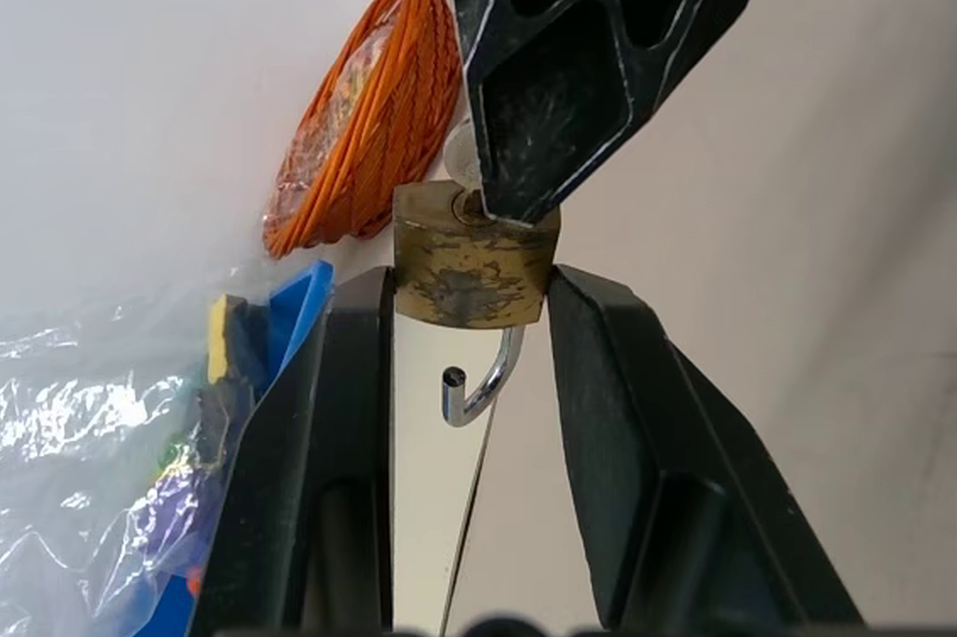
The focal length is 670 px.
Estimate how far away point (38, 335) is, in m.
0.500
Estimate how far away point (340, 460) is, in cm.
6.1
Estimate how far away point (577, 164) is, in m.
0.070
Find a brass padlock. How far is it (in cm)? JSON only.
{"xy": [474, 272], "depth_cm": 9.6}
